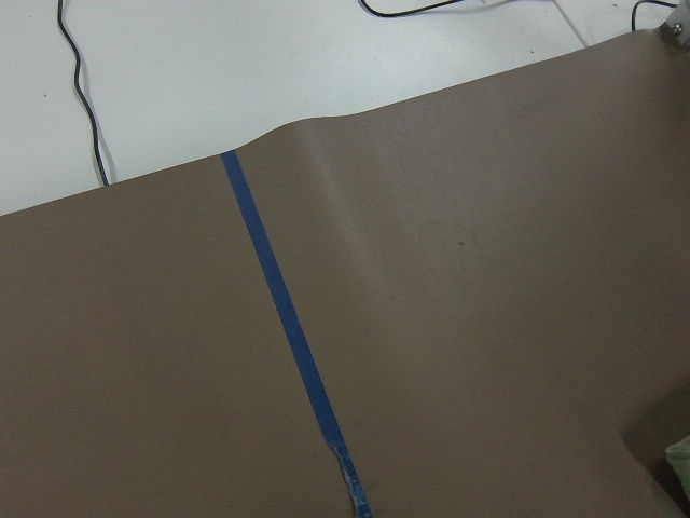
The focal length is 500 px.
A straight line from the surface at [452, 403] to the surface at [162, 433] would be 6.4 inches long.
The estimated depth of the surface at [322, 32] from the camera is 20.5 inches.
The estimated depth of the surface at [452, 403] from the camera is 11.4 inches.
